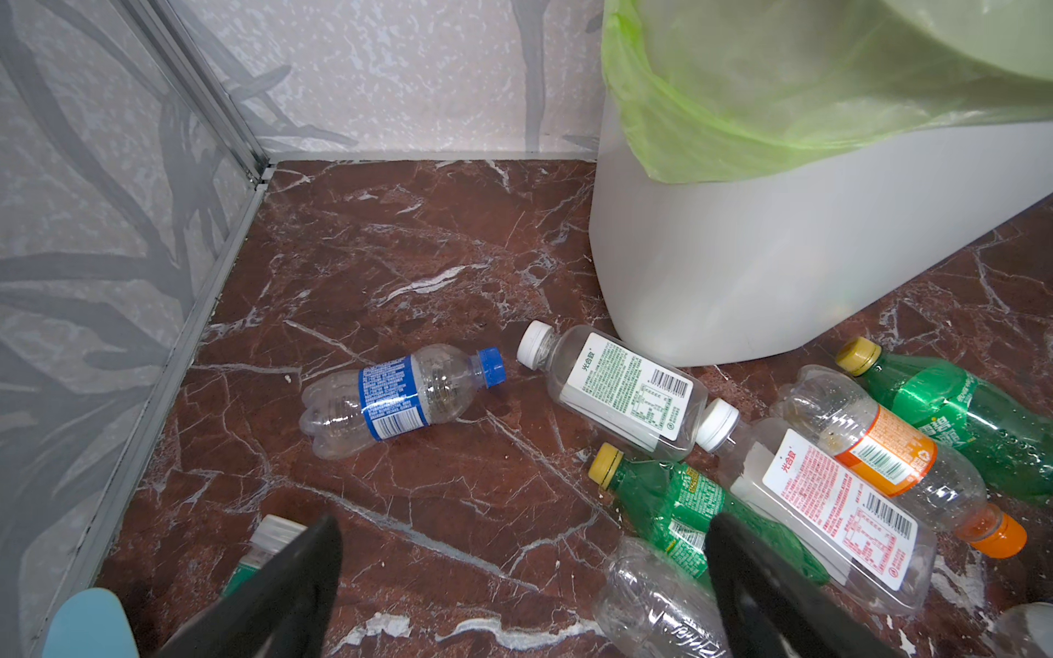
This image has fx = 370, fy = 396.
Is the 0.9 inches finger gap wide enough to fit the blue-labelled bottle at <367, 405>? (yes/no)
no
Measured from the camera's view, what's the offset of the green-labelled bottle at <960, 409> from the blue-labelled bottle at <367, 405> in left/right, up/down and forward/back? I need it in inches. Use signs: + is left and up and forward.
[-17.7, -0.2, 0.2]
